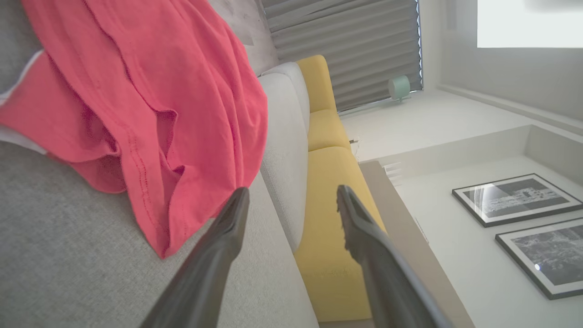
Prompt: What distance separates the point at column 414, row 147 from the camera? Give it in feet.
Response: 6.4

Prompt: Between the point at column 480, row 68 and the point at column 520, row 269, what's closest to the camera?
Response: point at column 520, row 269

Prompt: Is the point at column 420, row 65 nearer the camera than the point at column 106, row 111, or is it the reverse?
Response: point at column 106, row 111

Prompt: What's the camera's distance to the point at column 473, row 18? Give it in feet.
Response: 8.0

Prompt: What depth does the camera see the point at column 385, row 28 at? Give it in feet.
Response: 10.3

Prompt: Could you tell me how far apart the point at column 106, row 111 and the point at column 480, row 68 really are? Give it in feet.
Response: 11.6

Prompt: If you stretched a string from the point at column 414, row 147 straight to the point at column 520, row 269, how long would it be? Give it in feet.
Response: 3.7

